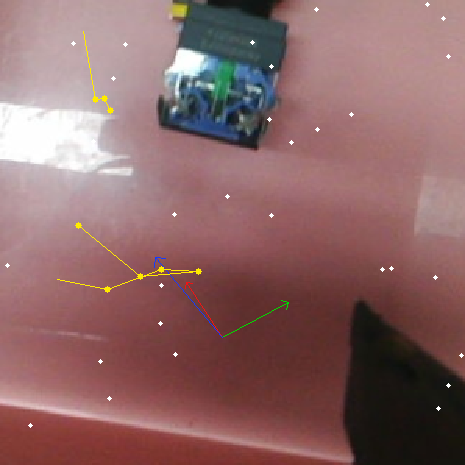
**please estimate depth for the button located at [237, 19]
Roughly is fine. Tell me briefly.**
It's about 9 in away.

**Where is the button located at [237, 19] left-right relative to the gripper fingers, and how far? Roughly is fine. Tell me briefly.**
1 in to the right.

